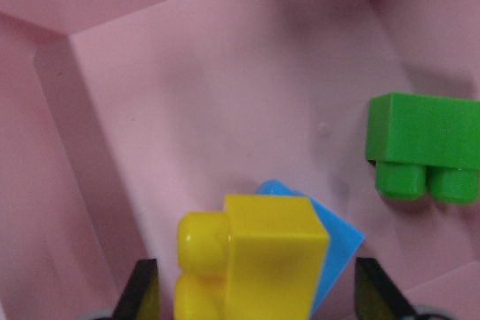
Along the tool axis, the green block near (x=436, y=142) sits beyond the tool tip by 7.1cm.
To line the gripper up with the green block near (x=436, y=142), it needs to move 10.1cm to the right.
For the arm to point straight at the green block near (x=436, y=142), its up/down shift in the gripper's own frame is 3.9cm up.
